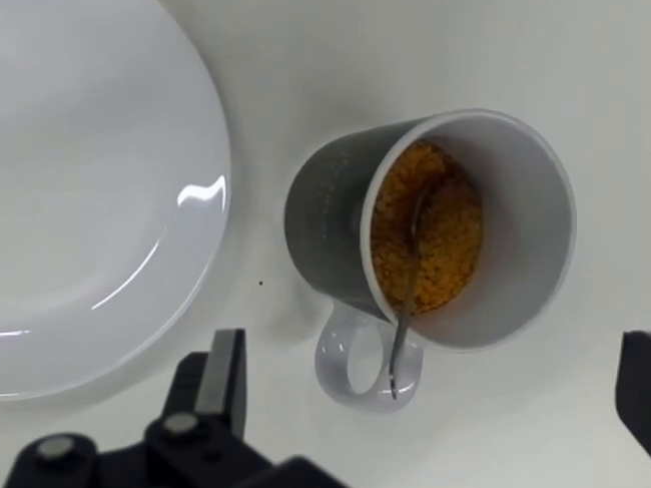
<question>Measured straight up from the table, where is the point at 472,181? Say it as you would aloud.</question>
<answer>four centimetres</answer>
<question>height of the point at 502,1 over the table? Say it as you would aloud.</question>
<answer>zero centimetres</answer>
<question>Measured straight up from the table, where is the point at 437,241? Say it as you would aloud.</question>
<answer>five centimetres</answer>
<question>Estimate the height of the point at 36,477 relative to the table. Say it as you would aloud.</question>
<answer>twenty-one centimetres</answer>
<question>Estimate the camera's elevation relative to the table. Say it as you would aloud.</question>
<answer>thirty-two centimetres</answer>
